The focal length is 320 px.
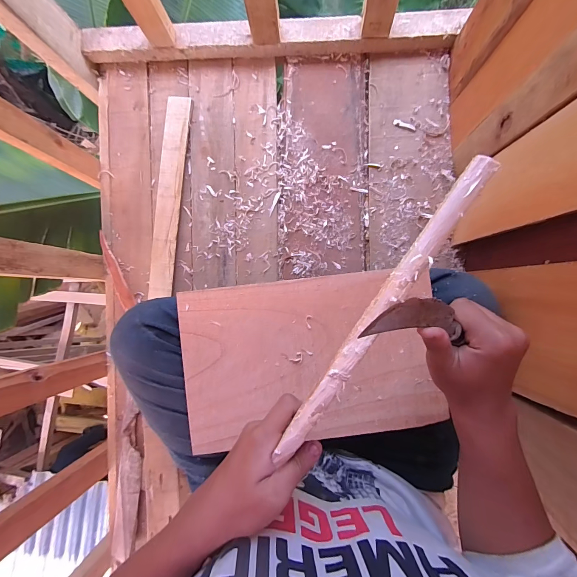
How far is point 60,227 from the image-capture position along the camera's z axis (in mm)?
956

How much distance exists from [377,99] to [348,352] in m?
0.582

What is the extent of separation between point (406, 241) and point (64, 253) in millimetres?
629

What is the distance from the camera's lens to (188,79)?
65.3 centimetres

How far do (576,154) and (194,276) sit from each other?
60.0 centimetres

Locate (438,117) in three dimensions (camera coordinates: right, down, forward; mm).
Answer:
(290, -330, 610)

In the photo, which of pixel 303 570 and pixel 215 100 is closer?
pixel 303 570

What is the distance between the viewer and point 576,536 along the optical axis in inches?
13.51

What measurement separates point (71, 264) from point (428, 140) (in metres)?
0.708

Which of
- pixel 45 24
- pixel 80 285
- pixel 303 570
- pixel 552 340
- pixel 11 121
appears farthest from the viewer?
pixel 80 285

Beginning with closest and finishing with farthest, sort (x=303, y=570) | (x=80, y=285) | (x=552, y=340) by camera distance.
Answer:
(x=303, y=570) < (x=552, y=340) < (x=80, y=285)

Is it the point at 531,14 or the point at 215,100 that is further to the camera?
the point at 215,100

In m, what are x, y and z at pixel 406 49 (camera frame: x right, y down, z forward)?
(0.225, -0.457, 0.603)

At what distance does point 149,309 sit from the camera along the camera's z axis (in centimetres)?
43.6

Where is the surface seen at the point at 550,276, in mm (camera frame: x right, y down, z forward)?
(299, -14, 360)

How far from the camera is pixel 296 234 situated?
2.095ft

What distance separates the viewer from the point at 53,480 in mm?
545

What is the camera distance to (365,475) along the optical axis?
416 millimetres

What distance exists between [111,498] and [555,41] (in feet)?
3.354

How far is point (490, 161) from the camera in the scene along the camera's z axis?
18.4 centimetres

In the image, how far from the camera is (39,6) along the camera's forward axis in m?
0.534

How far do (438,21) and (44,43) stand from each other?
70.3 cm

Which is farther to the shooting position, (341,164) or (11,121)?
(341,164)
